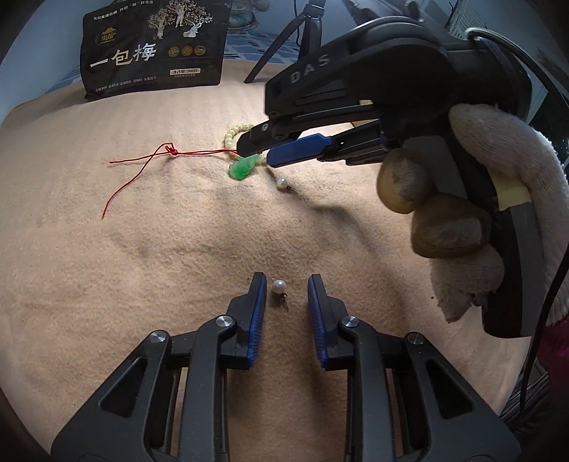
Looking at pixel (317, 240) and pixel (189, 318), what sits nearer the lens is pixel (189, 318).
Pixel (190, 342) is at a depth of 6.9 cm.
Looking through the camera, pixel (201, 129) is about 20.0 cm away.
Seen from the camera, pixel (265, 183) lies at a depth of 17.7 cm.
